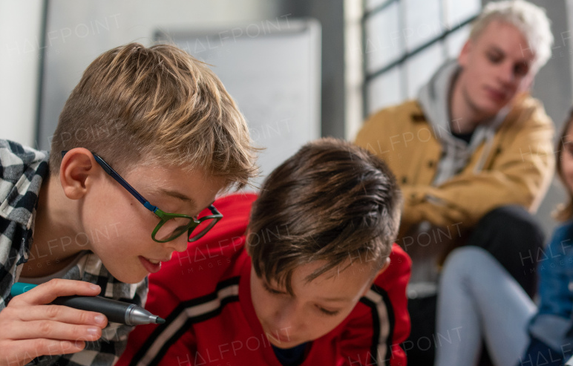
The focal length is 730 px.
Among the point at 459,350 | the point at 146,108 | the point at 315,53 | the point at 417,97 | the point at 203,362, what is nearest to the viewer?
the point at 146,108

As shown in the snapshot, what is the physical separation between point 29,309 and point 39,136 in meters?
2.64

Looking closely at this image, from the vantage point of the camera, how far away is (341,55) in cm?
361

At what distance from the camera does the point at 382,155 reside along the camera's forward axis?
1922 millimetres

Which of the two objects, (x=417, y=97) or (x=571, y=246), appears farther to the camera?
(x=417, y=97)

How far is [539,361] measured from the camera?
131 centimetres

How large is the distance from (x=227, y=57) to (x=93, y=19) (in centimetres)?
62

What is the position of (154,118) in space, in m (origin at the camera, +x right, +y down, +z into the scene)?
(-0.15, -0.07, 0.84)

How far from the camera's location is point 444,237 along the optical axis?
1666 mm

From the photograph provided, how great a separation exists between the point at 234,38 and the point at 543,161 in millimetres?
1909

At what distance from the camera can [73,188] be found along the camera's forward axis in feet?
2.78

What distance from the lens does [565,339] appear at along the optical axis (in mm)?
1329

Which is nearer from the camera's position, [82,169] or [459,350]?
[82,169]

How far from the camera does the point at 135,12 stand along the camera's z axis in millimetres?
3512

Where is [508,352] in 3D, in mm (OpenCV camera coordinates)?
(443, 338, 1422)

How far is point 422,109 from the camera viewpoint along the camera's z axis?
6.51 feet

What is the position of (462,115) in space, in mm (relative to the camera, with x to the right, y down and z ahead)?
(462, -178, 1908)

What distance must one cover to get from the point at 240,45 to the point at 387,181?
252 cm

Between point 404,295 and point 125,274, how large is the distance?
1.37 feet

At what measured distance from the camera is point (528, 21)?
1839 mm

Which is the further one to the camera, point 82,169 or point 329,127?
point 329,127

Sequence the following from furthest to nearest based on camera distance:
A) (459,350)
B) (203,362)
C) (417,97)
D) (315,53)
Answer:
1. (315,53)
2. (417,97)
3. (459,350)
4. (203,362)

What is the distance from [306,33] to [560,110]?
1.37 m
